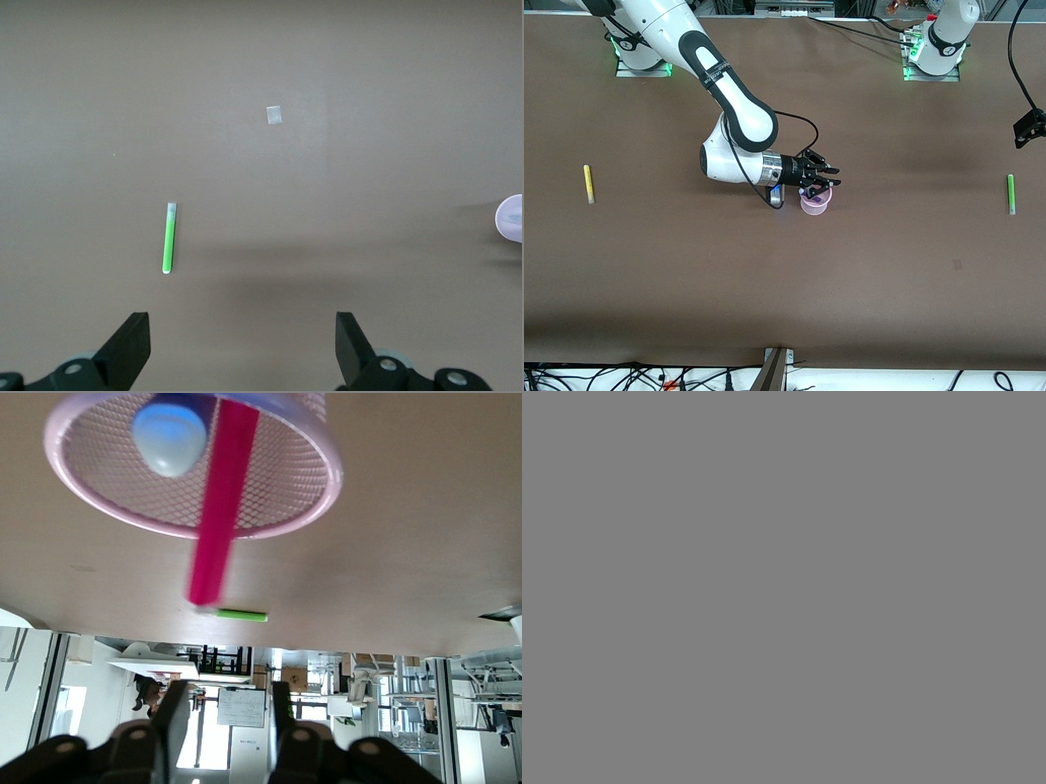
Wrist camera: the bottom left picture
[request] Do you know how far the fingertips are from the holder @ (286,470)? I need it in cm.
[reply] Close to 9.8 cm.
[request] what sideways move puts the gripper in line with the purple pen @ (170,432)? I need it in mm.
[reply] 13 mm to the left, roughly.
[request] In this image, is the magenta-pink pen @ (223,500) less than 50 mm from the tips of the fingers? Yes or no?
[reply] No.
